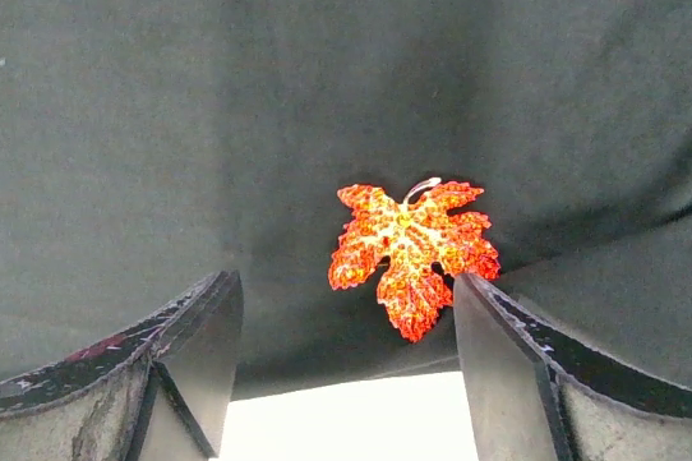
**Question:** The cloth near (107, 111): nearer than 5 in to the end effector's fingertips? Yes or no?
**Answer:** Yes

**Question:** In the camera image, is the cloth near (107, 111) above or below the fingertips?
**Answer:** Above

